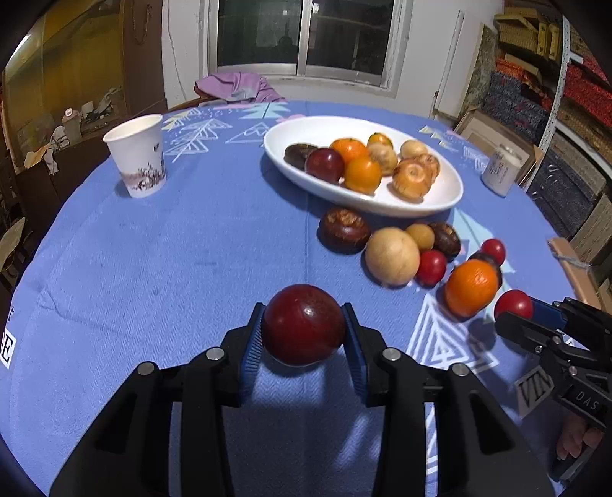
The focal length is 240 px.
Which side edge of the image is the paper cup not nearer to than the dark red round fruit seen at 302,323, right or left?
right
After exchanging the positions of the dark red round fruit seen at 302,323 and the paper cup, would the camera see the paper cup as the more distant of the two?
no
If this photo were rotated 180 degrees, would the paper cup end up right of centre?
yes
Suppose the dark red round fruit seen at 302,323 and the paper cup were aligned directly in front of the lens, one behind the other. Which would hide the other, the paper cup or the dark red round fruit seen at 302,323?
the dark red round fruit
